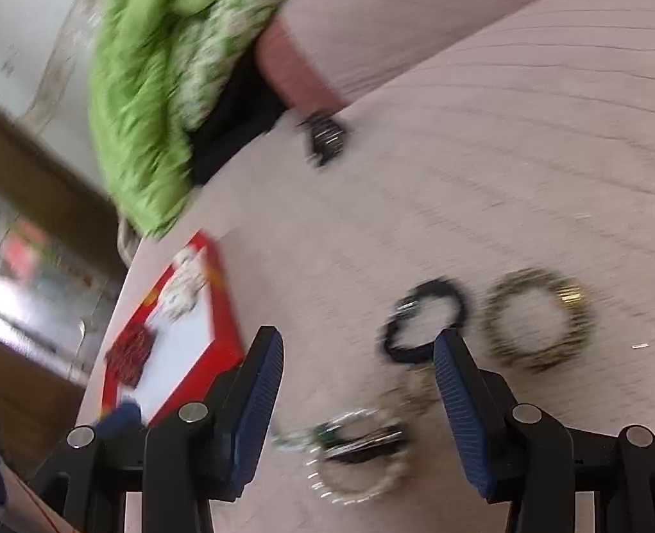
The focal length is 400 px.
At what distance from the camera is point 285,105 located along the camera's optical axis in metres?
0.649

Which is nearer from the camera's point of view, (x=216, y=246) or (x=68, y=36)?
(x=216, y=246)

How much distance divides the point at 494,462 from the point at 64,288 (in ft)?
4.134

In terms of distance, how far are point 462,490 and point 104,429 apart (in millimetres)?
231

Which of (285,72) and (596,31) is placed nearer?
(596,31)

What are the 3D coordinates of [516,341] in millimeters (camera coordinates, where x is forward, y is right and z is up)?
(185, 97, -40)

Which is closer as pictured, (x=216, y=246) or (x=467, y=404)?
(x=467, y=404)

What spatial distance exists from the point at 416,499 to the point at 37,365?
1117 millimetres

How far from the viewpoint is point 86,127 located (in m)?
1.062

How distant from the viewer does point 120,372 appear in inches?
17.85

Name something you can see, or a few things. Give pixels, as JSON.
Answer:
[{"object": "pearl bracelet", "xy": [358, 482]}]

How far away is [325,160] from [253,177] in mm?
182

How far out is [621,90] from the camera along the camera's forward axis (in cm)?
19.8

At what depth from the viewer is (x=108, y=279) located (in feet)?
3.708

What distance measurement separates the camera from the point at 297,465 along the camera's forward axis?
9.36 inches

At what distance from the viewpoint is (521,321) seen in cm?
18.9

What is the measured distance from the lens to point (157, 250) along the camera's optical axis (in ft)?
2.392

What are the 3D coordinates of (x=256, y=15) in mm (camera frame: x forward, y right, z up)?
(486, -112, 363)
